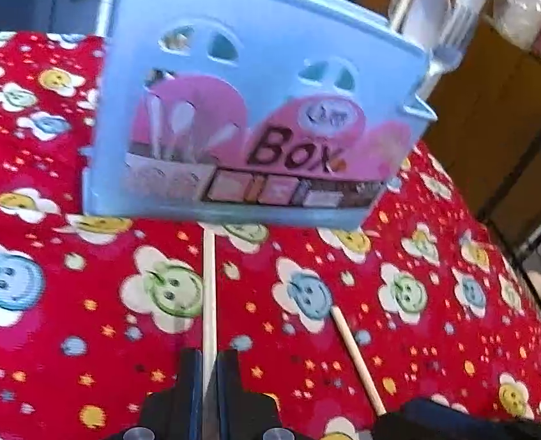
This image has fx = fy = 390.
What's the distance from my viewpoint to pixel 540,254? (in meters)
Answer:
about 0.595 m
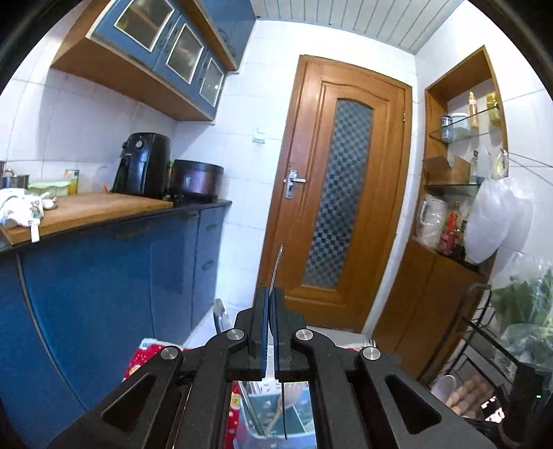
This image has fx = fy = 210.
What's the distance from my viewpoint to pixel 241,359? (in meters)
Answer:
about 0.069 m
